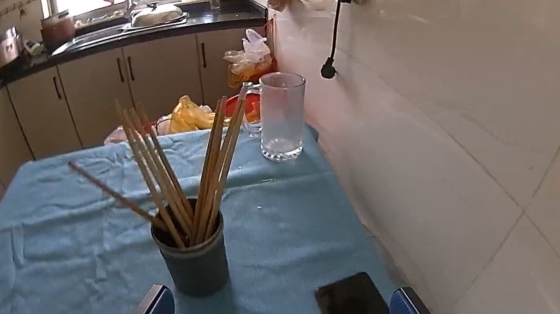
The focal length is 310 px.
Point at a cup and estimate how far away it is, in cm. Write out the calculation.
Pixel: (280, 128)
Edges: (272, 160), (275, 72)
Apparent size = sqrt((275 - 272)**2 + (160 - 72)**2) = 88 px
Real size ~ 16.5 cm
Distance = focal length * real size / apparent size = 310 * 16.5 / 88 = 58.1 cm
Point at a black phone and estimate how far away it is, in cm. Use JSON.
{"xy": [353, 308], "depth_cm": 35.8}
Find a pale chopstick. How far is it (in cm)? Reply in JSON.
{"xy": [149, 218], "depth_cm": 31.9}
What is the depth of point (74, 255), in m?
0.399
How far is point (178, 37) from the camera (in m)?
1.259
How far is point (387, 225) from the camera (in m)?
0.622
